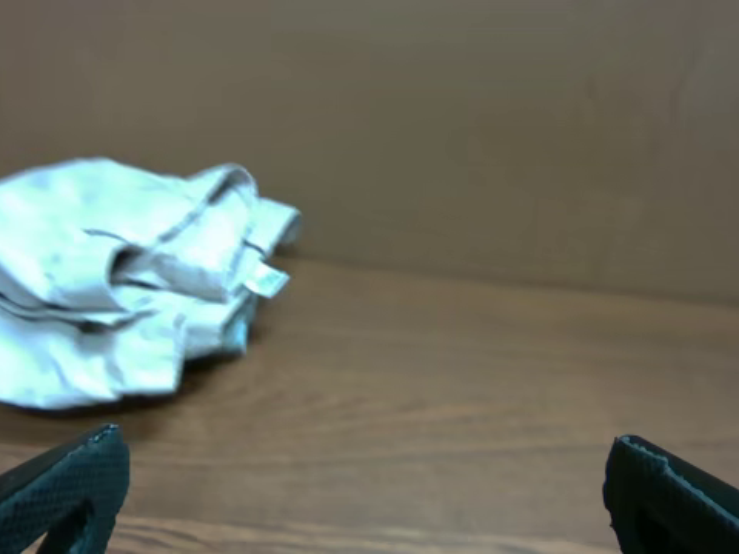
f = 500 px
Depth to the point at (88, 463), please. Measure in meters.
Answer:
~0.082 meters.
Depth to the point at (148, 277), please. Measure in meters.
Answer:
~0.370 meters.
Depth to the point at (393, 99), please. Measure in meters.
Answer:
~0.535 meters.
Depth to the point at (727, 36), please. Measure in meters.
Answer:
~0.513 meters.
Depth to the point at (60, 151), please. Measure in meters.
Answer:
~0.560 meters.
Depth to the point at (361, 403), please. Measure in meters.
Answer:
~0.397 meters.
